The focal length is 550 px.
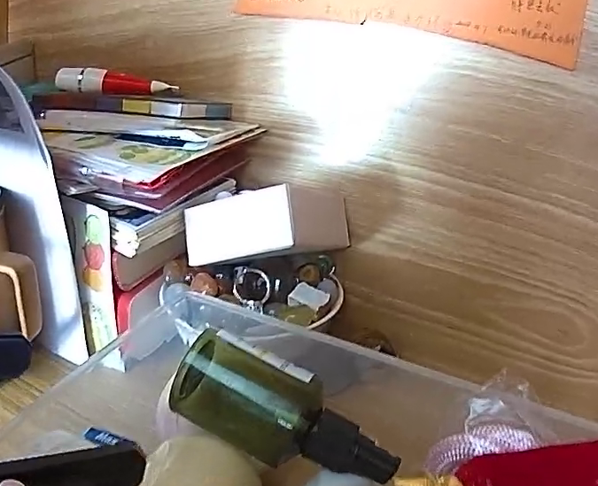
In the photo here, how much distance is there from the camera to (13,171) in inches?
11.73

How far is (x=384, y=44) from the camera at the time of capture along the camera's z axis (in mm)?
303

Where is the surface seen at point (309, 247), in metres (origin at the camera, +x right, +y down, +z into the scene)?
(0.006, 0.002, 0.308)

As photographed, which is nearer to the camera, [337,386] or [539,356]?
[337,386]

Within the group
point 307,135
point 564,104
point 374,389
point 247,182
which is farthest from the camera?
point 247,182

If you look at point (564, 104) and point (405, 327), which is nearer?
point (564, 104)

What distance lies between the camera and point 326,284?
32.6 centimetres

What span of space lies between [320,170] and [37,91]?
23.2 centimetres

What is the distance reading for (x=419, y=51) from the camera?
0.968 ft

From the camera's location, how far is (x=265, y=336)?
264 millimetres

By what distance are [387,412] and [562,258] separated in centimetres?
14.0

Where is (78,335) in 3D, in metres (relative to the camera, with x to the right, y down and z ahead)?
(-0.142, 0.052, 0.327)

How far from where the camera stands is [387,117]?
0.32m

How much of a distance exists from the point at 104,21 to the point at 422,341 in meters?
0.34

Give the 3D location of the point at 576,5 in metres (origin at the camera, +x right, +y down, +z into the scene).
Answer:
(0.136, -0.133, 0.243)

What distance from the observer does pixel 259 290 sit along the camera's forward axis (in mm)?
307

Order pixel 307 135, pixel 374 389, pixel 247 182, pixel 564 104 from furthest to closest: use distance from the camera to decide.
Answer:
pixel 247 182
pixel 307 135
pixel 564 104
pixel 374 389

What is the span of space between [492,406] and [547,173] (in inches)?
5.81

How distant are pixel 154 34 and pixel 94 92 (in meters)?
0.06

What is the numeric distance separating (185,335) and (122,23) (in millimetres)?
253

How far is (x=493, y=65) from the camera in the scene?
0.28 meters

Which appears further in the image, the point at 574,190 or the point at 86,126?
the point at 86,126

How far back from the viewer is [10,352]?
188 millimetres
